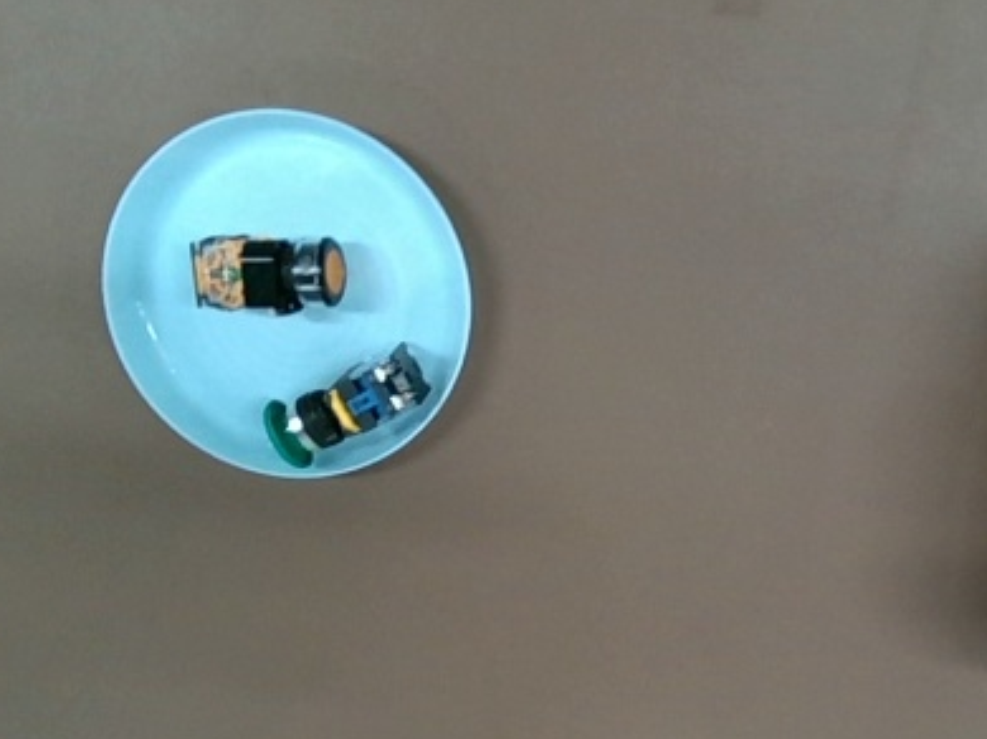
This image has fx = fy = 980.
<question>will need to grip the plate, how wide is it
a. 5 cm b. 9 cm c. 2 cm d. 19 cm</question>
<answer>d</answer>
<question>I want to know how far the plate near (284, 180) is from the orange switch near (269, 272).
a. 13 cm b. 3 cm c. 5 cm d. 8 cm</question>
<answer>c</answer>
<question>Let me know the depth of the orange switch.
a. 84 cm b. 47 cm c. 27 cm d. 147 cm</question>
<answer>b</answer>
